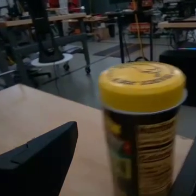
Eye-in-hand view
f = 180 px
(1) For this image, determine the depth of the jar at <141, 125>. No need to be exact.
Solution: It's about 9 cm away.
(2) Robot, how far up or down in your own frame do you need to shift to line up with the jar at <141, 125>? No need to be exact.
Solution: That's 1 cm up, gripper frame.
